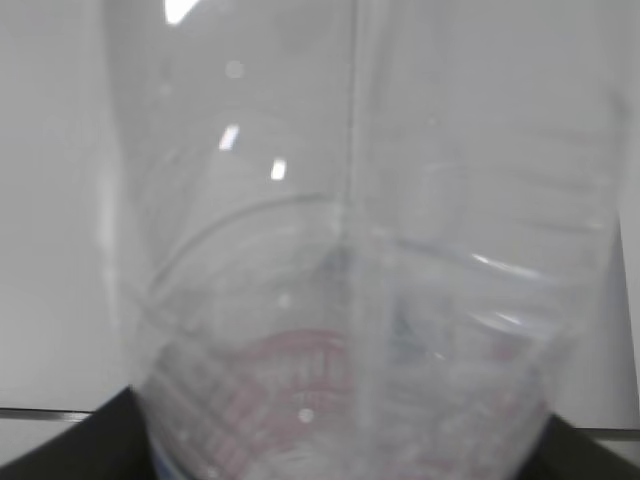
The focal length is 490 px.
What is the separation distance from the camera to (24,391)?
0.283 metres

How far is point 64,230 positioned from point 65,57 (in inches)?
4.09

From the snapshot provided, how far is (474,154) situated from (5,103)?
28.0 cm

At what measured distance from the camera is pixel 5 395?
0.287 m

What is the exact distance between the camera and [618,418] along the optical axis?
0.314 meters

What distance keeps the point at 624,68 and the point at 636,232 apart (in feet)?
0.334

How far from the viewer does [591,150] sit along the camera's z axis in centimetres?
28.7

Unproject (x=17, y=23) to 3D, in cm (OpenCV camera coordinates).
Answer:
(-18.5, -12.2, 30.3)

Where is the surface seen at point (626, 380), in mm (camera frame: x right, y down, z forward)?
(195, 100, 316)

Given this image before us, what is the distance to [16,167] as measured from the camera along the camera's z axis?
0.296 meters

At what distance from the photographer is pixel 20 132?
11.71 inches

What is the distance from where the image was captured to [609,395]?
0.317 meters

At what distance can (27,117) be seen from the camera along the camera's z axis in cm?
29.8
